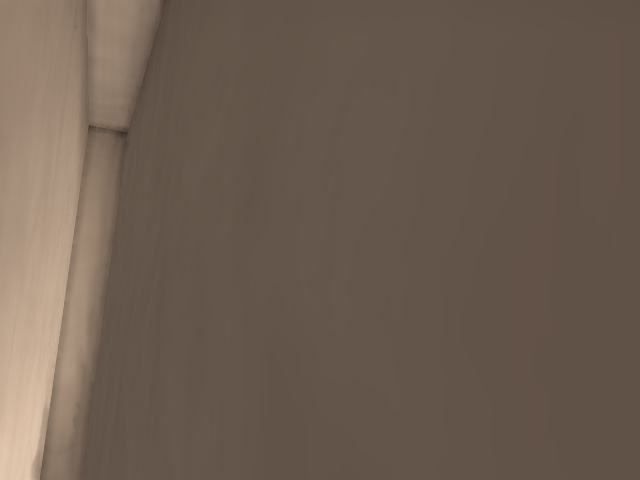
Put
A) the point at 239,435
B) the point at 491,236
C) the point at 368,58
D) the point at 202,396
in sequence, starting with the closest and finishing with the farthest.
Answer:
the point at 491,236, the point at 368,58, the point at 239,435, the point at 202,396

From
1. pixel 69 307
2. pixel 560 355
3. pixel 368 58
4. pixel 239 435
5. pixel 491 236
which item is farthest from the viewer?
pixel 69 307

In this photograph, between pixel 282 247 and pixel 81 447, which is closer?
pixel 282 247

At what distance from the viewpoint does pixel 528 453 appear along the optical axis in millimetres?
157

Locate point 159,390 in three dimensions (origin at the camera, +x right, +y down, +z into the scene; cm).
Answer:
(-25.4, 23.8, 84.2)

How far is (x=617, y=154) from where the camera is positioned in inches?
5.60

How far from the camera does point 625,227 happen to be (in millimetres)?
137

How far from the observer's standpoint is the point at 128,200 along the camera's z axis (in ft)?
8.040

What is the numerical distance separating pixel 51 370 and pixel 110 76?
166.7 cm

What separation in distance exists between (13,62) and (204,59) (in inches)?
10.50

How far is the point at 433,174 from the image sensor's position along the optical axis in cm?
22.0

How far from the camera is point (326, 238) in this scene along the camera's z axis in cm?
31.3

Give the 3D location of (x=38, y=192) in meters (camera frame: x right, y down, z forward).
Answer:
(-0.629, -0.106, 1.190)

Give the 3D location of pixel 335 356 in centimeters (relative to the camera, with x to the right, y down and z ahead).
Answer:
(0.8, 6.2, 28.2)

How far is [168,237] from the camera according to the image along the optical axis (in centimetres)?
97.5

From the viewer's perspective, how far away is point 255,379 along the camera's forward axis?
1.320 ft

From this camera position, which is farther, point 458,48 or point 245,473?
point 245,473

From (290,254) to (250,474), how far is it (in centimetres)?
16.4

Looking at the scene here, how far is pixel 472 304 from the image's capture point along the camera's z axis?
0.188 meters

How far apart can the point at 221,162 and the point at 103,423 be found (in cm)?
182.4

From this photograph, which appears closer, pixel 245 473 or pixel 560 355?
pixel 560 355

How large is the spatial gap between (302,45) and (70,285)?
357.1 cm
